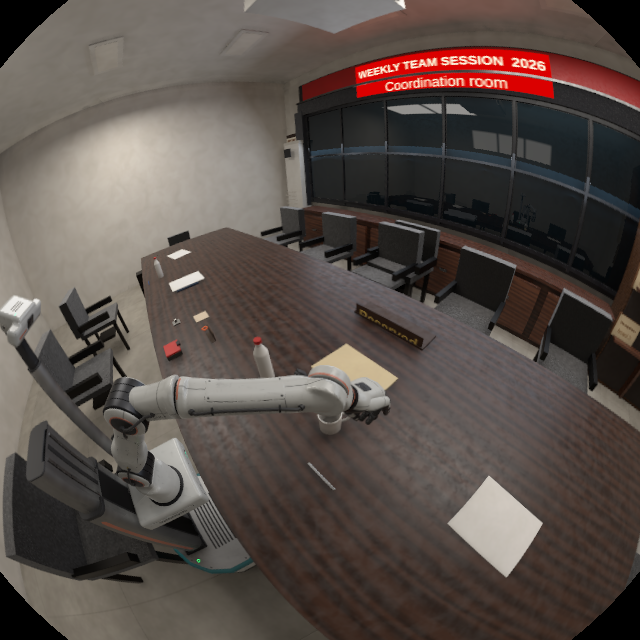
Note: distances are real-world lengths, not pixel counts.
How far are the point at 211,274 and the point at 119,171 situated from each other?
12.031 ft

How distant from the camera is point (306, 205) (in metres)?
5.093

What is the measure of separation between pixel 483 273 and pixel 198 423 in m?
2.408

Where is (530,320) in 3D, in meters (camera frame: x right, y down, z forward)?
(2.408, 0.006, 2.081)

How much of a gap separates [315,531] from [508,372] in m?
1.167

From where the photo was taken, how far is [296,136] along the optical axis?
4277 millimetres

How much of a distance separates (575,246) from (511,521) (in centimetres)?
303.5

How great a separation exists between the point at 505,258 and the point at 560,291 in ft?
2.543

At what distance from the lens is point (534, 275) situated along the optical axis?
1.866 metres

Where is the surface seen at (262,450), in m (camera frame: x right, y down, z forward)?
(-0.217, 0.492, 0.819)

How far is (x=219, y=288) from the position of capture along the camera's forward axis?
1.925m

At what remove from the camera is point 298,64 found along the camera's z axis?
2.907m

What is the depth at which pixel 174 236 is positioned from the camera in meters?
3.871

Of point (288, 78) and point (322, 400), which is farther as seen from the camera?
point (288, 78)

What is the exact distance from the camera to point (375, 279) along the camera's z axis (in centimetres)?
250.0

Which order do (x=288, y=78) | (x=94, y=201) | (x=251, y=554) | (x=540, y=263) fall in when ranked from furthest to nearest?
(x=288, y=78), (x=94, y=201), (x=540, y=263), (x=251, y=554)

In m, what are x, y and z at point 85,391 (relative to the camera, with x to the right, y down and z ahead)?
(-1.860, 0.567, 1.250)

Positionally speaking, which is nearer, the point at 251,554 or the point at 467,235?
the point at 251,554

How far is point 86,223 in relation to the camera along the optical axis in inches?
113.18

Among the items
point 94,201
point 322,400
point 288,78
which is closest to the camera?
point 322,400

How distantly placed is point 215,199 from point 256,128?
6.359 ft

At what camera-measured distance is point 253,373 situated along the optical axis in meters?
1.149

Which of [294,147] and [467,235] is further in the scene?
[294,147]
